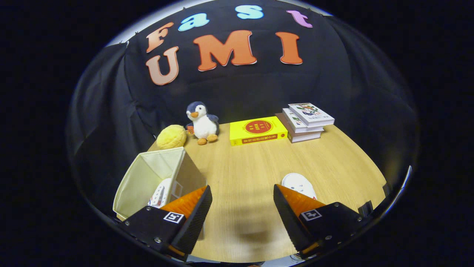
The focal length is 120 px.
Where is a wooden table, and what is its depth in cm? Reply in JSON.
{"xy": [256, 167], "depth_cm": 40.8}
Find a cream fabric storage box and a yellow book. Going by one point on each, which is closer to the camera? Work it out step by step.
Cream fabric storage box: pixel (146, 174), depth ≈ 30.6 cm
Yellow book: pixel (257, 130), depth ≈ 54.4 cm
Compare the depths: 30.6 < 54.4
Closer: cream fabric storage box
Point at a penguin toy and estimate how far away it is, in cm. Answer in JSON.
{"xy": [202, 122], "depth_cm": 55.4}
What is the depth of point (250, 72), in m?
0.633
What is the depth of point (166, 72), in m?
0.597
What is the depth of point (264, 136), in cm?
51.6
